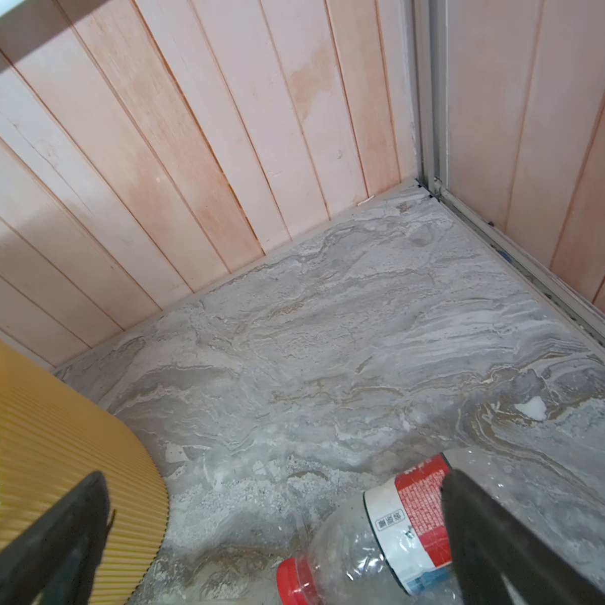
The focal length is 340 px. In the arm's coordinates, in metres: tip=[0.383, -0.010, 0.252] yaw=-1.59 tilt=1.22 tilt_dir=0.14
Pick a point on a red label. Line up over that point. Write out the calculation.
Red label: at (383, 535)
Spot straight below the gripper: (389, 566)
Error right in the picture ≈ 0.001 m
Error up in the picture ≈ 0.016 m
Picture right, in the arm's axes = (cos(yaw), sin(yaw)) = (cos(-1.59), sin(-1.59)) = (-0.019, -1.000)
Picture up, in the arm's axes = (-sin(yaw), cos(yaw)) = (1.000, -0.019)
Move = error right × picture right + error up × picture up = 0.001 × (-0.019, -1.000) + 0.016 × (1.000, -0.019) = (0.016, -0.001) m
Goal = tip + move = (0.383, -0.010) + (0.016, -0.001) = (0.399, -0.011) m
Length of the move = √(0.016² + (-0.001)²) = 0.016 m
Lined up already (within 0.02 m)? 0.016 < 0.02, so yes
